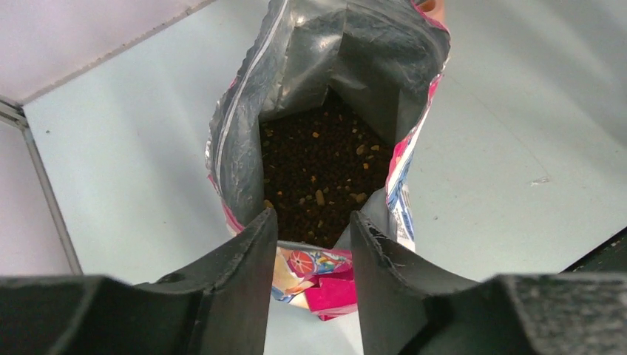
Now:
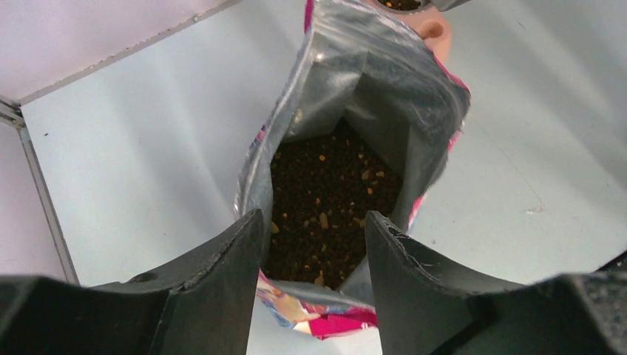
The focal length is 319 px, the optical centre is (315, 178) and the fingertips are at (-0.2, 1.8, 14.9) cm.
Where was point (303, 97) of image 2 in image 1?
[288, 68]
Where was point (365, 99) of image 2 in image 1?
[352, 67]
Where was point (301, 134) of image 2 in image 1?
[290, 107]
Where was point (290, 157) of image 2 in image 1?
[283, 134]
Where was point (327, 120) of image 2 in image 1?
[314, 89]
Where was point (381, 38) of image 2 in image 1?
out of view
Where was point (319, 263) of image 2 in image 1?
[315, 239]
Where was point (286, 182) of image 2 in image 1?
[280, 160]
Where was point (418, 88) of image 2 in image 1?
[400, 42]
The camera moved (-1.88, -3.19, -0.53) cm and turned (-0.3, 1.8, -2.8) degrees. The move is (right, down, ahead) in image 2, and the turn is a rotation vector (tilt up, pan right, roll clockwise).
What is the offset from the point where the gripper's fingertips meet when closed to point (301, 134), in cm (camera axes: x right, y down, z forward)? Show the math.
Match in image 1: (290, 107)
Lens distortion: small
With the camera's turn undone = (290, 107) rotated by (0.3, -1.8, 2.8) degrees = (283, 104)
Parallax in y = 104 - 134 = -30 px
Pixels from centre = 104 - 178 = -74 px
Depth = (focal length * move down - pixels from centre * move ahead) / parallax = (319 * (-3.19) - (-74) * (-0.53)) / (-30) = (-1017.61 - 39.22) / (-30) = -1056.83 / (-30) = 35.2 cm
Right of the camera = (x - centre x) * depth / focal length = (301 - 315) * 35.2 / 319 = -1.5 cm
Down from the camera = (y - centre y) * depth / focal length = (134 - 178) * 35.2 / 319 = -4.9 cm
Offset = (right, down, depth) - fingertips = (-1.5, -4.9, 35.2) - (-0.2, 1.8, 14.9) = (-1.3, -6.7, 20.3) cm
Would closing now pinch that exact spot? no
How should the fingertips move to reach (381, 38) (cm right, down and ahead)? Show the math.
Match in image 1: out of view, so can't triangulate
Depth: about 23.8 cm
Right of the camera = (x - centre x) * depth / focal length = (381 - 315) * 23.8 / 319 = 4.9 cm
Down from the camera = (y - centre y) * depth / focal length = (38 - 178) * 23.8 / 319 = -10.4 cm
Offset = (right, down, depth) - fingertips = (4.9, -10.4, 23.8) - (-0.2, 1.8, 14.9) = (5.1, -12.2, 8.9) cm
Would closing now pinch that exact spot? no
